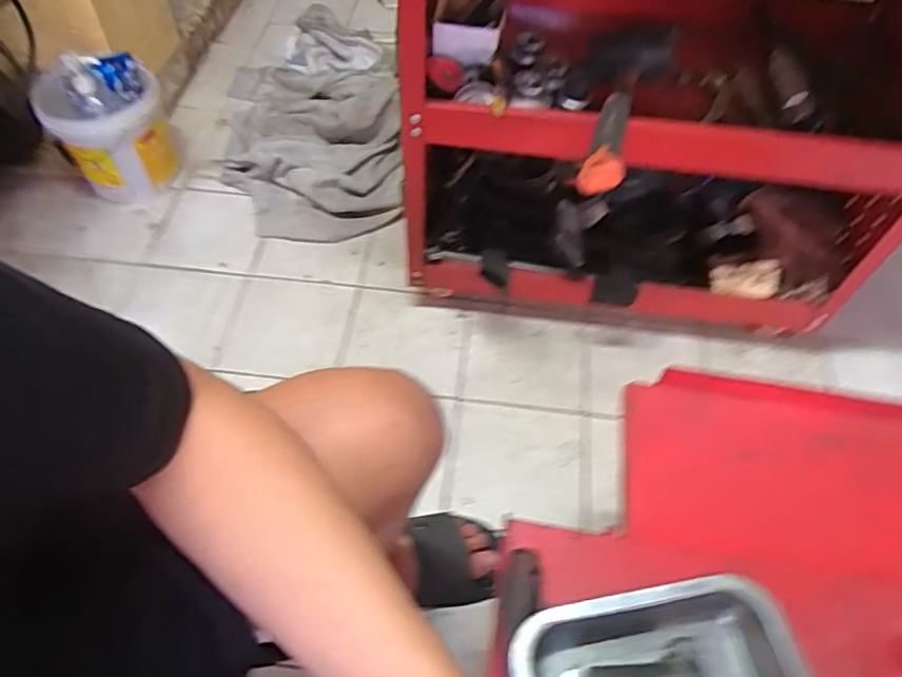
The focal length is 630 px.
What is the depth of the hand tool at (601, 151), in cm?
68.1
